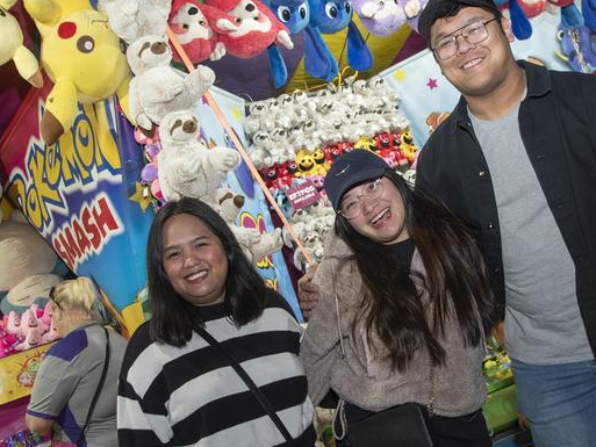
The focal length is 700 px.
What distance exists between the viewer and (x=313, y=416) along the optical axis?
176cm

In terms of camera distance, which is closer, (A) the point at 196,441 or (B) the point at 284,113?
(A) the point at 196,441

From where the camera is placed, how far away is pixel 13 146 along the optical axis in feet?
15.8

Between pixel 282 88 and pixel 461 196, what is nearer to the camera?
pixel 461 196

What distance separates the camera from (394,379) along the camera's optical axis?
63.6 inches

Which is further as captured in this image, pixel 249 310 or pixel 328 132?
pixel 328 132

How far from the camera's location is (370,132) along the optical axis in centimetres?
416

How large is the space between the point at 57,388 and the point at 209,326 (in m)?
0.88

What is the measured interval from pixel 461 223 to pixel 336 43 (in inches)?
108

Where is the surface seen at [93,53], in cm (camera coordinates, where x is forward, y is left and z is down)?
(260, 76, -63)

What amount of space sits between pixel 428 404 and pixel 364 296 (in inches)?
11.4

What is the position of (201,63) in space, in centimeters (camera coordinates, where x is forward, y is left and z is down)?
(383, 53, -88)

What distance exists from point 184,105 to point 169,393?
48.0 inches

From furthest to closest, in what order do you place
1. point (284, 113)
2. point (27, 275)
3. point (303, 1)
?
1. point (27, 275)
2. point (284, 113)
3. point (303, 1)

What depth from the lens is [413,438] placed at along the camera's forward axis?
156 centimetres

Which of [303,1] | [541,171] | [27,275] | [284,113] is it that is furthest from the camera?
[27,275]

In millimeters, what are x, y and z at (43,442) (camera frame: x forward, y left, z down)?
(4008, 1439, 1243)

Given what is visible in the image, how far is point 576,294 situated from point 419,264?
36 cm

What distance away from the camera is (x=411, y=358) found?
161cm

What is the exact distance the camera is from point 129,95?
2.59m

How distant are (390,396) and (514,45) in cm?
344

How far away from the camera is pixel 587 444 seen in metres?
1.63

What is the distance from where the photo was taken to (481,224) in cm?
169
